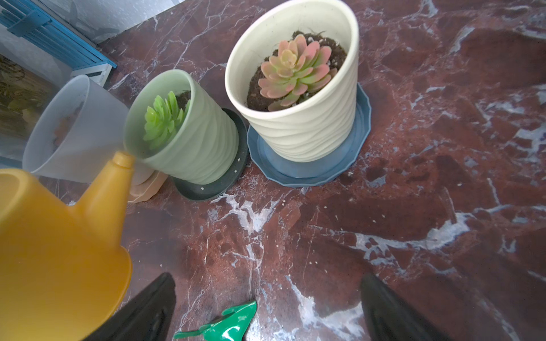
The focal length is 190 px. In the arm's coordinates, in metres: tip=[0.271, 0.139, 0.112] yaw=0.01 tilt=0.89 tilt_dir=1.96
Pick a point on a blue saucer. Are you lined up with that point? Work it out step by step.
Blue saucer: pixel (289, 173)
Spot straight below the gripper: (312, 264)
Error right in the image ≈ -0.019 m
Error up in the image ≈ 0.088 m
Image right, in the arm's axes = (cos(yaw), sin(yaw)) = (cos(0.01), sin(0.01)) = (1.000, 0.010)
Image up, in the arm's axes = (-sin(yaw), cos(yaw)) = (-0.010, 1.000)
Move = error right × image right + error up × image up = -0.019 × (1.000, 0.010) + 0.088 × (-0.010, 1.000) = (-0.020, 0.088) m
Target = tip + move = (0.271, 0.139) + (-0.020, 0.088) = (0.251, 0.227) m
Distance to move = √((-0.020)² + 0.088²) = 0.090 m
Lined up (within 0.02 m)? 0.090 ≥ 0.02, so no
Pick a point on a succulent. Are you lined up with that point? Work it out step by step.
Succulent: pixel (296, 71)
Spot straight below the gripper: (312, 264)
Error right in the image ≈ 0.015 m, ignoring height (the point only appears left of the landing spot because of the viewpoint)
Error up in the image ≈ 0.137 m
Image right, in the arm's axes = (cos(yaw), sin(yaw)) = (cos(0.01), sin(0.01)) = (1.000, 0.010)
Image up, in the arm's axes = (-sin(yaw), cos(yaw)) = (-0.010, 1.000)
Move = error right × image right + error up × image up = 0.015 × (1.000, 0.010) + 0.137 × (-0.010, 1.000) = (0.014, 0.137) m
Target = tip + move = (0.271, 0.139) + (0.014, 0.137) = (0.285, 0.276) m
Distance to move = √(0.014² + 0.137²) = 0.138 m
Lined up (within 0.02 m)? 0.138 ≥ 0.02, so no
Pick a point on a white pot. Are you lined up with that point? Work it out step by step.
White pot: pixel (91, 142)
Spot straight below the gripper: (312, 264)
Error right in the image ≈ -0.224 m
Error up in the image ≈ 0.118 m
Image right, in the arm's axes = (cos(yaw), sin(yaw)) = (cos(0.01), sin(0.01)) = (1.000, 0.010)
Image up, in the arm's axes = (-sin(yaw), cos(yaw)) = (-0.010, 1.000)
Move = error right × image right + error up × image up = -0.224 × (1.000, 0.010) + 0.118 × (-0.010, 1.000) = (-0.225, 0.116) m
Target = tip + move = (0.271, 0.139) + (-0.225, 0.116) = (0.046, 0.255) m
Distance to move = √((-0.225)² + 0.116²) = 0.253 m
Lined up (within 0.02 m)? 0.253 ≥ 0.02, so no
